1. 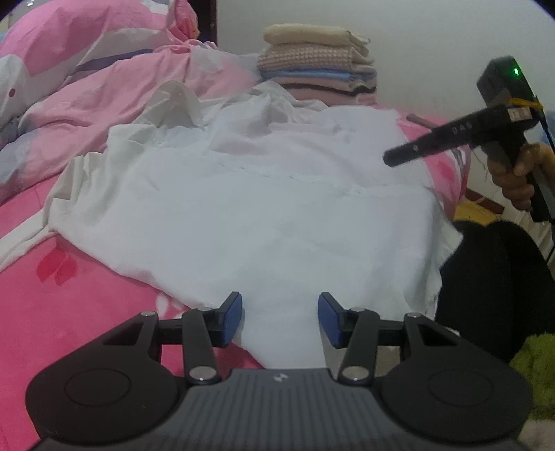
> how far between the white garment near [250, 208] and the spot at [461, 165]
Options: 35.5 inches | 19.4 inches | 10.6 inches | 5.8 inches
19.4 inches
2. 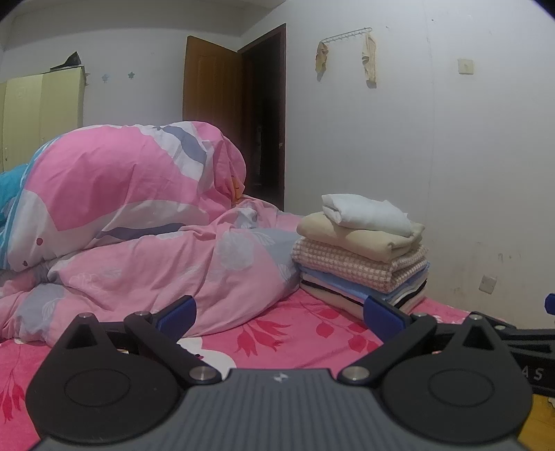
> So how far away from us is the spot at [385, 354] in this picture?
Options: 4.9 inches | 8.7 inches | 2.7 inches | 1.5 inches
2.7 inches
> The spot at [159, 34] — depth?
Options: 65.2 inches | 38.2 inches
65.2 inches
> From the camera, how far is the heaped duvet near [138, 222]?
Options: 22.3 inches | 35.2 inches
22.3 inches
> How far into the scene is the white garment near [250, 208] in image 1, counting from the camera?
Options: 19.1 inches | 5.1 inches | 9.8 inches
9.8 inches
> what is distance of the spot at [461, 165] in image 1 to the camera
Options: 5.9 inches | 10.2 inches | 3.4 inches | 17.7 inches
17.7 inches
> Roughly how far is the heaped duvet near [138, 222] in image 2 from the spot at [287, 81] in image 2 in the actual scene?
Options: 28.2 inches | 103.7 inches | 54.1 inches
54.1 inches
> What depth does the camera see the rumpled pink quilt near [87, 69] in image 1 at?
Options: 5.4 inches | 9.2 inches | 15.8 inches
15.8 inches
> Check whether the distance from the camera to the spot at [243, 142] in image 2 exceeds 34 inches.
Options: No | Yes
Yes
